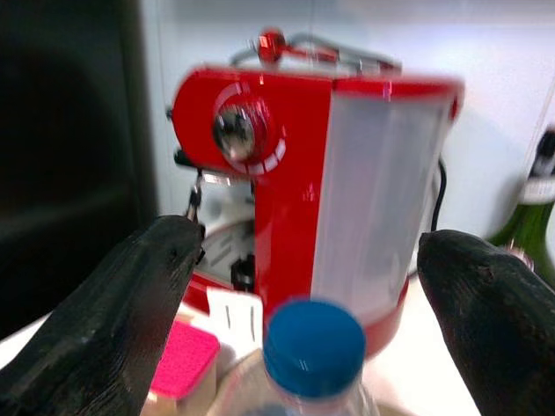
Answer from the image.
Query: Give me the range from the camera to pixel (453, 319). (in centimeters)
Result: 8.2 cm
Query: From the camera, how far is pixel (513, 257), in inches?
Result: 2.9 in
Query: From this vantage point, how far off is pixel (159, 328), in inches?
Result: 3.1 in
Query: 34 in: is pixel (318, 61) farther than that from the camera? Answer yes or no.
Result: no
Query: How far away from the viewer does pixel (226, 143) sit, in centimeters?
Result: 29.8 cm
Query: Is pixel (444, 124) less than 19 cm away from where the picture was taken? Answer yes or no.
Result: no
